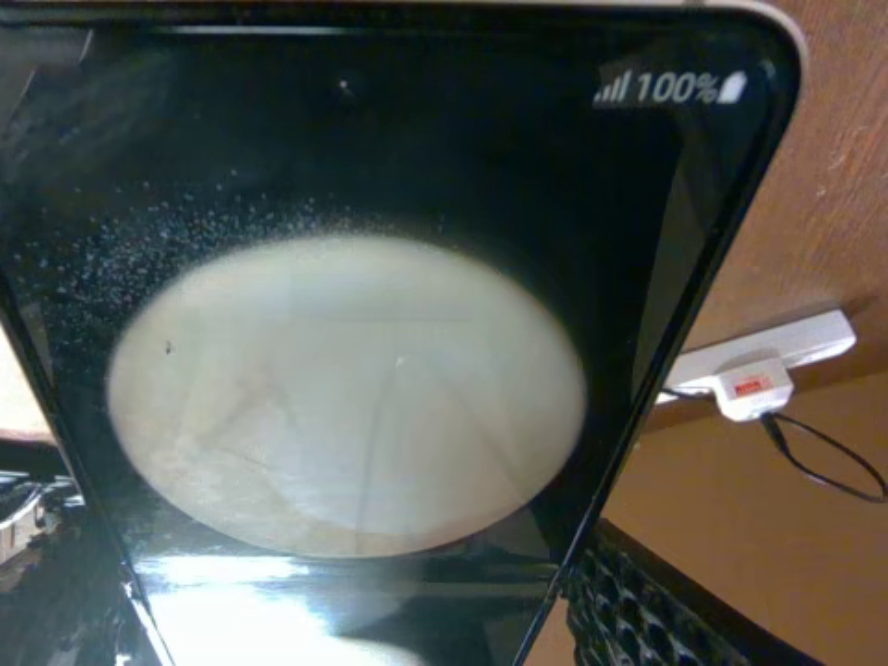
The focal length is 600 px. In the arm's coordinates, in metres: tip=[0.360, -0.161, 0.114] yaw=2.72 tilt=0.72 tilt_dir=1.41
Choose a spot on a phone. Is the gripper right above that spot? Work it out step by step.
Phone: at (348, 222)
Spot straight below the gripper: (349, 546)
Error right in the image: about 0.005 m
Error up in the image: about 0.053 m
Image right, in the arm's axes = (cos(yaw), sin(yaw)) = (cos(2.72), sin(2.72)) = (-0.912, 0.409)
Image up, in the arm's axes = (-sin(yaw), cos(yaw)) = (-0.409, -0.912)
Move = error right * image right + error up * image up = 0.005 * (-0.912, 0.409) + 0.053 * (-0.409, -0.912) = (-0.026, -0.046) m
Target = tip + move = (0.360, -0.161) + (-0.026, -0.046) = (0.334, -0.207) m
Distance to move = sqrt((-0.026)^2 + (-0.046)^2) = 0.053 m
Lined up (within 0.02 m)? 0.053 >= 0.02, so no
